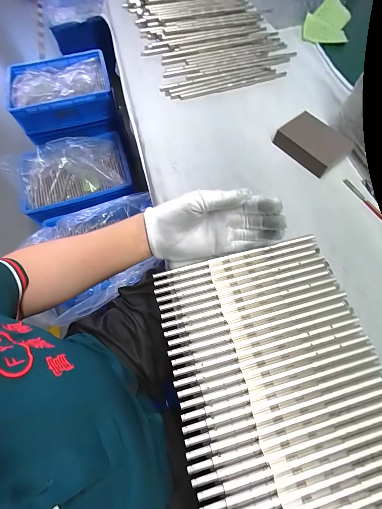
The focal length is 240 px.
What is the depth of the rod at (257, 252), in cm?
30.3
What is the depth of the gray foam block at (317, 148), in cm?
37.7
